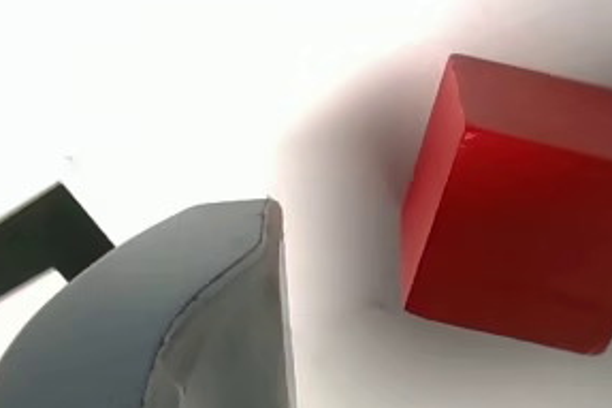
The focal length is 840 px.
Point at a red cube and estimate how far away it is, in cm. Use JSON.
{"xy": [549, 189], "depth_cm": 14.3}
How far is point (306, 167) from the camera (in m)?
0.19
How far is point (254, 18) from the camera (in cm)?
17.3
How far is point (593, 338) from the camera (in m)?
0.16
